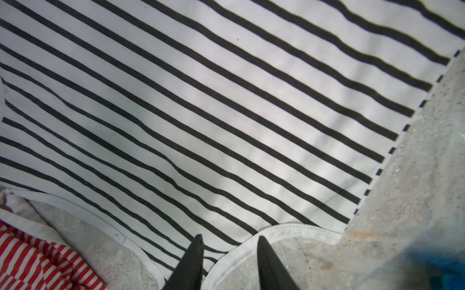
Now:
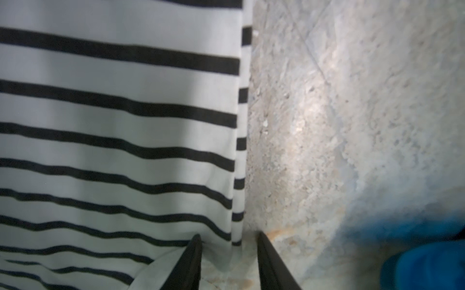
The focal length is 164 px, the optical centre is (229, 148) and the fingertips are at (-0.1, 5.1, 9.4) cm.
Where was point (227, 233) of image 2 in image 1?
[347, 219]
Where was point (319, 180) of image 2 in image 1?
[410, 212]
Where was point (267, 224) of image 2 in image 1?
[366, 227]
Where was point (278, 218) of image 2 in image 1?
[375, 226]
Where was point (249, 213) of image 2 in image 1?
[360, 216]
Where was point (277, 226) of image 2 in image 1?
[372, 231]
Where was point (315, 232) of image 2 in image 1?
[392, 244]
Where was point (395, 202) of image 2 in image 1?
[445, 242]
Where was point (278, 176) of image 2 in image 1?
[389, 200]
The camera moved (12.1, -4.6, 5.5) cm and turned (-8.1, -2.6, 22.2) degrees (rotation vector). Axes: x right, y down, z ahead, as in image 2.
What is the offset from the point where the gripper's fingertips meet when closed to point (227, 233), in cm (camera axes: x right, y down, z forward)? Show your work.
Same point in image 1: (347, 219)
Lens distortion: small
Without the rotation = (347, 219) rotated by (8.1, 2.6, -22.2) degrees = (369, 145)
Parallax in x = 369 - 227 = 142 px
Pixels from centre = 369 - 229 = 140 px
Depth = (focal length * move right - pixels from centre * move ahead) / parallax = (164 * 12.1 - 140 * 5.5) / 142 = (1984.4 - 770) / 142 = 1214.4 / 142 = 8.6 cm
Right of the camera ≈ -0.1 cm
Down from the camera ≈ 4.1 cm
Offset = (right, down, depth) - fingertips = (-0.1, 4.1, 8.6) - (-0.1, 5.1, 9.4) = (0.0, -1.0, -0.8) cm
Is that point where the fingertips would close? maybe
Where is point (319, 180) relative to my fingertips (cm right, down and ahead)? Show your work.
Same point in image 1: (410, 212)
Lens distortion: small
Without the rotation = (410, 212) rotated by (8.1, 2.6, -22.2) degrees = (431, 114)
Parallax in x = 431 - 319 = 112 px
Pixels from centre = 431 - 229 = 202 px
Depth = (focal length * move right - pixels from centre * move ahead) / parallax = (164 * 12.1 - 202 * 5.5) / 112 = (1984.4 - 1111) / 112 = 873.4 / 112 = 7.8 cm
Right of the camera = (x - centre x) * depth / focal length = (319 - 229) * 7.8 / 164 = 4.3 cm
Down from the camera = (y - centre y) * depth / focal length = (180 - 148) * 7.8 / 164 = 1.5 cm
Offset = (right, down, depth) - fingertips = (4.3, 1.5, 7.8) - (-0.1, 5.1, 9.4) = (4.4, -3.6, -1.6) cm
Is that point where the fingertips would close? no
